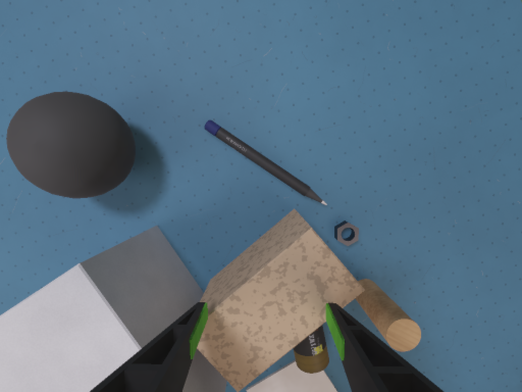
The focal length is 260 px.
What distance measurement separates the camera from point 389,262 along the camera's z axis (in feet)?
0.68

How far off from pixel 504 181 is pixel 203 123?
23.8 centimetres

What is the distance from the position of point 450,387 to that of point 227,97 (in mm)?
300

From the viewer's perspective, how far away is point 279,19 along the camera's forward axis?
0.19 m

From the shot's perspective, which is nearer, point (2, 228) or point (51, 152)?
point (51, 152)

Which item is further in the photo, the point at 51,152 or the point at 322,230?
the point at 322,230

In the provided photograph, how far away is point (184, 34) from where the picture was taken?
193mm

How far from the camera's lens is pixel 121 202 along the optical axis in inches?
8.03

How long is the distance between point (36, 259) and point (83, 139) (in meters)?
0.14

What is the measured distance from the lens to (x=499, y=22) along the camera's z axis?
0.19 meters

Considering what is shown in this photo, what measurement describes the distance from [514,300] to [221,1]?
0.33 meters

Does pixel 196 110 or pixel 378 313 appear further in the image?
pixel 196 110

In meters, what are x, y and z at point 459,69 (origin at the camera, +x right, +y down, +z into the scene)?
(0.149, -0.095, 0.194)

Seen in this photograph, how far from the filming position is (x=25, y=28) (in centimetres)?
19.3

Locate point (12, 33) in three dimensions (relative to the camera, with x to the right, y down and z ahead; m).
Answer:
(-0.186, -0.122, 0.193)

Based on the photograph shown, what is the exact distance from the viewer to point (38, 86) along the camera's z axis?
0.645ft

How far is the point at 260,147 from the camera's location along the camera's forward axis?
0.655 ft

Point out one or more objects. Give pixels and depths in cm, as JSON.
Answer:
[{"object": "ball", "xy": [71, 144], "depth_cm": 13.8}, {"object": "pen", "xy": [261, 160], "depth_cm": 19.2}, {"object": "nut", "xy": [352, 233], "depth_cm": 20.0}, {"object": "cylinder", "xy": [389, 317], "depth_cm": 15.6}, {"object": "box", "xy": [271, 299], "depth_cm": 13.4}]
